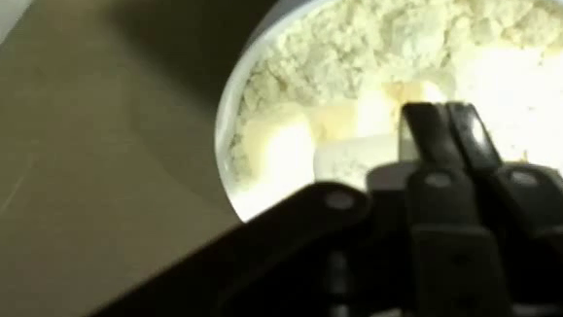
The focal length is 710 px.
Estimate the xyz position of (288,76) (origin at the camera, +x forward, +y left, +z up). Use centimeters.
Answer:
(25.0, -0.3, 2.9)

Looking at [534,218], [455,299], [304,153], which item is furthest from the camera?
[304,153]

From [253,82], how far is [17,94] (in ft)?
0.525

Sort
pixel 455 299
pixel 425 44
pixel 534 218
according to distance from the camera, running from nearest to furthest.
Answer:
pixel 455 299, pixel 534 218, pixel 425 44

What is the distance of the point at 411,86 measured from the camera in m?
0.236

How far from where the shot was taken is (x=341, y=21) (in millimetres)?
239

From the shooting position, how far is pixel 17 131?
37.5cm

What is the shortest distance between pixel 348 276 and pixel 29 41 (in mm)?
258

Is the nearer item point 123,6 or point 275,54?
point 275,54

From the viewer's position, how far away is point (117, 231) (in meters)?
0.418

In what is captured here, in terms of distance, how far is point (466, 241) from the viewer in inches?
4.02

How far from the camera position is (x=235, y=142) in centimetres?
26.9

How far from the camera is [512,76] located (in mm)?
237

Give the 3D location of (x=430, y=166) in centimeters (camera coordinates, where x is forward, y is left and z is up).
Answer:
(13.2, -2.8, -0.1)

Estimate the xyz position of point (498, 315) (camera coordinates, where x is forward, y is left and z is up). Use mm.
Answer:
(87, -26, -19)

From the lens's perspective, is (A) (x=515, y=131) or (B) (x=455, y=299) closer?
(B) (x=455, y=299)

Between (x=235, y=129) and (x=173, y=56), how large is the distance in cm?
8.0

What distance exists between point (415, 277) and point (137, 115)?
0.911ft

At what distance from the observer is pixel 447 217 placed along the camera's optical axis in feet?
0.383

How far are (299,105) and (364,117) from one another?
0.92 inches

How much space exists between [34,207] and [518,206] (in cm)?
34.4

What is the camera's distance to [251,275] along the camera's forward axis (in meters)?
0.103

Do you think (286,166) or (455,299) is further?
(286,166)
